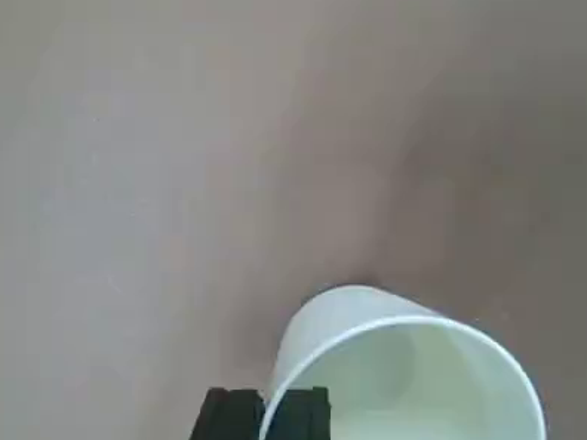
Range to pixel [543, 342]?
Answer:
~22.5 centimetres
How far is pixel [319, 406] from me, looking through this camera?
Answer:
~13.7 centimetres
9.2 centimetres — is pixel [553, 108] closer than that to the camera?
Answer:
no
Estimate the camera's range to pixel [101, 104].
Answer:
~21.7 centimetres
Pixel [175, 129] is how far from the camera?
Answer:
~21.8 centimetres
